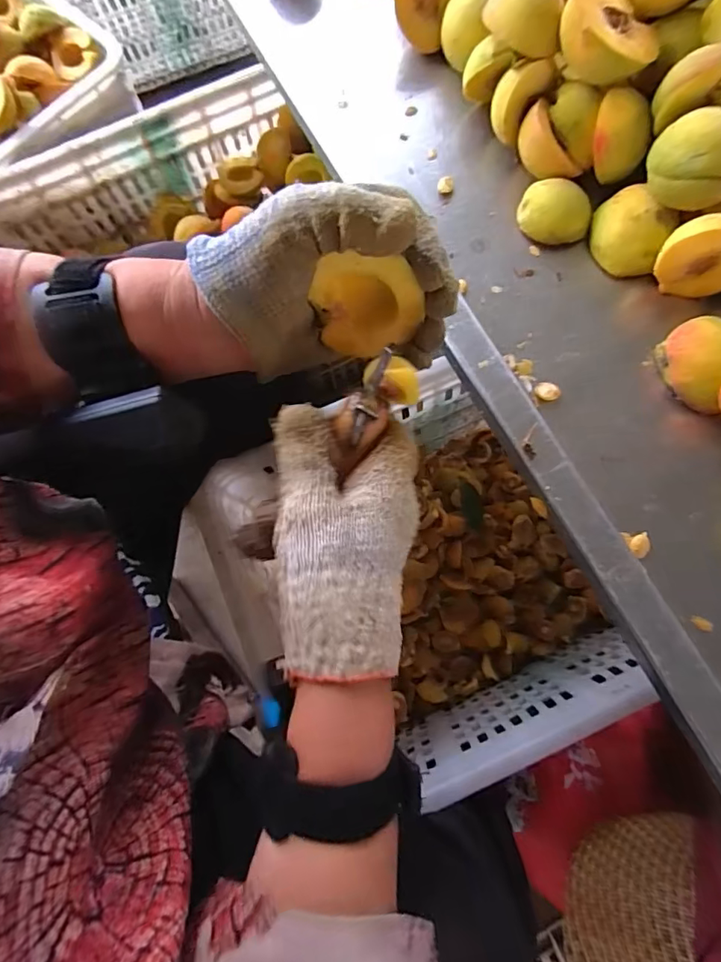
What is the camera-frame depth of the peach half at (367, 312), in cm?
25.1
